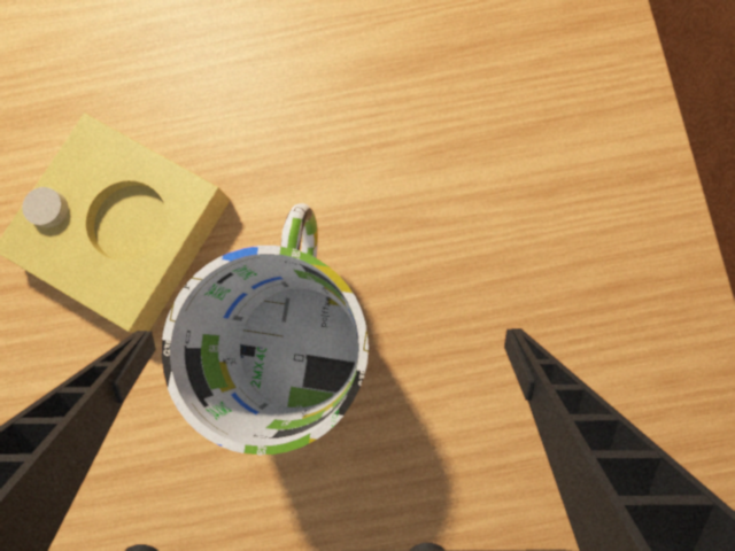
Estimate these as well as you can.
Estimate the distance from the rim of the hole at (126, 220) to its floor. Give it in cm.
1.0 cm
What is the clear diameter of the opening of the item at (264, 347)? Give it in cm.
8.7 cm
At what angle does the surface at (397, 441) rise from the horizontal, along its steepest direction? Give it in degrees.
0 deg
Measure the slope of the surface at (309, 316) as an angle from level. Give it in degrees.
0 deg
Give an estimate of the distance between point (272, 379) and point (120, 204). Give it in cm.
15.2 cm
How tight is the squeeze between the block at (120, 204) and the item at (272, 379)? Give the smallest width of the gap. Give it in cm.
4.9 cm
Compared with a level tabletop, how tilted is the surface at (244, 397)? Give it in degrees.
86 deg
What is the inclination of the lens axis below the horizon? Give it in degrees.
82 deg
